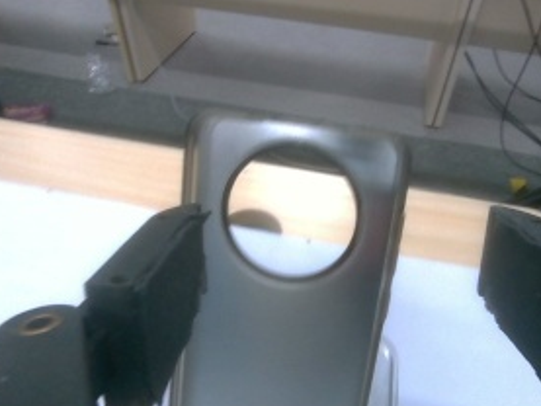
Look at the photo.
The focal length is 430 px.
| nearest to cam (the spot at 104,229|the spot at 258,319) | the spot at 258,319 |
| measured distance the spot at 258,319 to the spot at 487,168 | 1.438m |
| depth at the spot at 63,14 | 2.260m |
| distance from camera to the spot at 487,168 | 1.386m |
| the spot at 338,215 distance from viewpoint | 0.326m |
